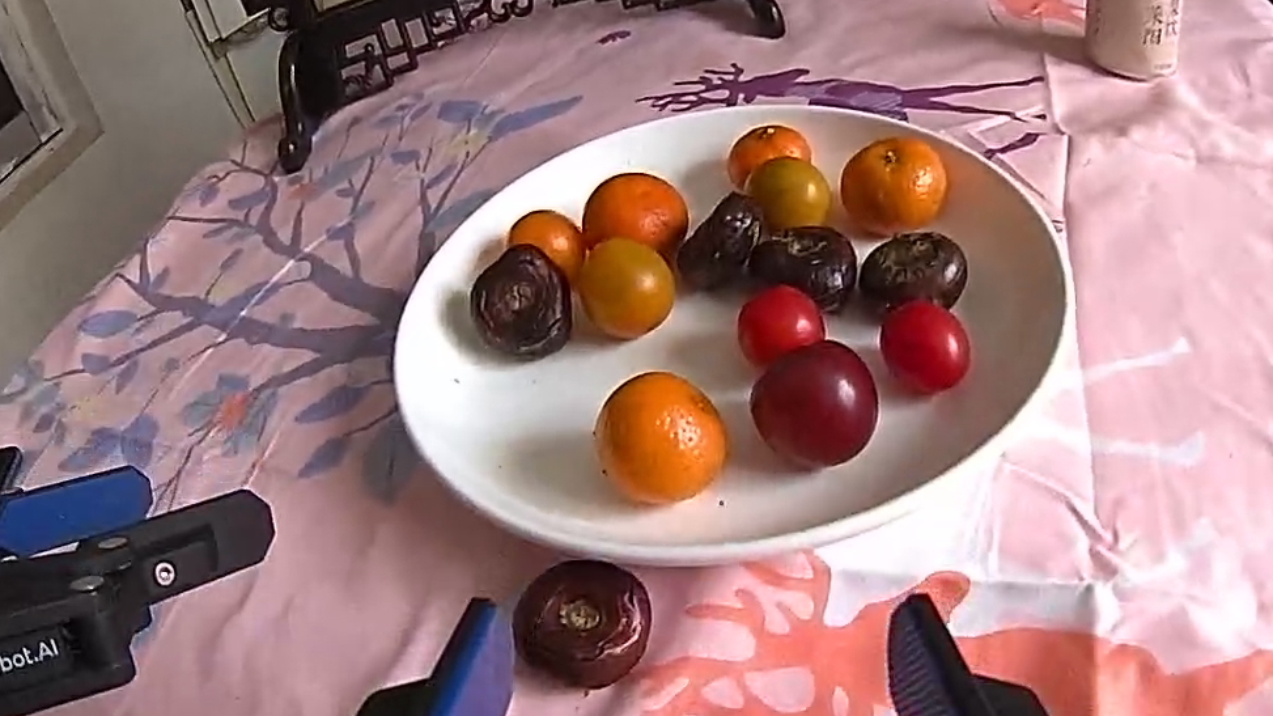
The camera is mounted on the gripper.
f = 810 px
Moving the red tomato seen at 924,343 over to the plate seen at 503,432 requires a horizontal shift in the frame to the left.
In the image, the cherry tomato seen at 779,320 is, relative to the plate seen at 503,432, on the right.
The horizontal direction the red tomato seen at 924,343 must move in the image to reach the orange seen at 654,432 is left.
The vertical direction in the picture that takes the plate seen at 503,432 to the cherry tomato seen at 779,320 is up.
